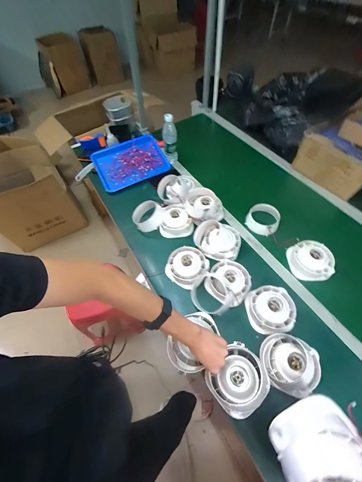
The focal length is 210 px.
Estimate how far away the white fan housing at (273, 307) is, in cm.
64.7
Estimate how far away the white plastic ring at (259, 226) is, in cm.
83.9
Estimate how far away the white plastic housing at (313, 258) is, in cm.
74.8
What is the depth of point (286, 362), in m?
0.512
